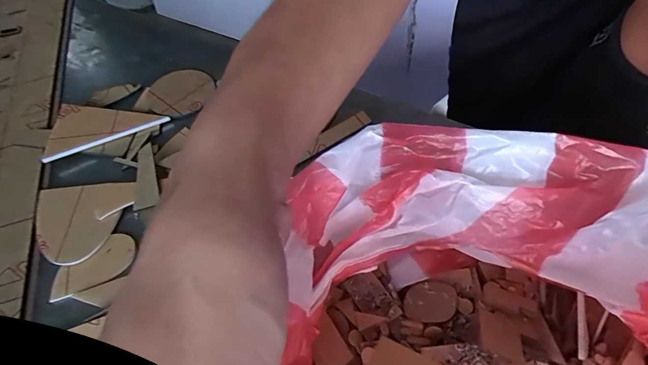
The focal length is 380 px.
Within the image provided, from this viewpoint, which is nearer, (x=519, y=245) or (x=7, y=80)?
(x=519, y=245)

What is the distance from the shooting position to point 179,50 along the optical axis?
18.57 inches

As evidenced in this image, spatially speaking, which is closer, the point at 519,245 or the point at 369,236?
the point at 519,245

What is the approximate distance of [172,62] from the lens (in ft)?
1.493

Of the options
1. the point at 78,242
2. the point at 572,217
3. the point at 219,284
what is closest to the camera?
the point at 219,284

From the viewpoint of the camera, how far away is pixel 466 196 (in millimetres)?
204

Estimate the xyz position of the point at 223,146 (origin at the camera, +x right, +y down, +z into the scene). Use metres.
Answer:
(-0.030, -0.011, 0.113)

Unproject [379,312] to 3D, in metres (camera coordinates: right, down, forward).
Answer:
(0.036, 0.084, 0.247)

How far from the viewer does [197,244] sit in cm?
9.7

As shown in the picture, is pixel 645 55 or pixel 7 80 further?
pixel 7 80

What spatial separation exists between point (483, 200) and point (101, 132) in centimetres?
35.5

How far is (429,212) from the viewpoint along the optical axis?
0.683 feet

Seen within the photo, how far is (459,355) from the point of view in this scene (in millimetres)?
215

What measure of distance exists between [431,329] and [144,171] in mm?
272

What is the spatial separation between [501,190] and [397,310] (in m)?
0.100

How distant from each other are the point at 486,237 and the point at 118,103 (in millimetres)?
394

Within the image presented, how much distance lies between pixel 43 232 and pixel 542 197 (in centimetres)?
37.4

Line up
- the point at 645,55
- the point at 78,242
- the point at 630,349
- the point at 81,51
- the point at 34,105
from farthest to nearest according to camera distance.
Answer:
the point at 81,51 → the point at 34,105 → the point at 78,242 → the point at 645,55 → the point at 630,349

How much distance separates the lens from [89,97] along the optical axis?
421mm

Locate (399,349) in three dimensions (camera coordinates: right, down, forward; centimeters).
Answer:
(3.4, 7.5, 17.0)

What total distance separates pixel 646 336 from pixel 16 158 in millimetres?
517

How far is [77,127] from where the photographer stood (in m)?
0.381

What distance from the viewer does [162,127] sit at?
0.394 metres
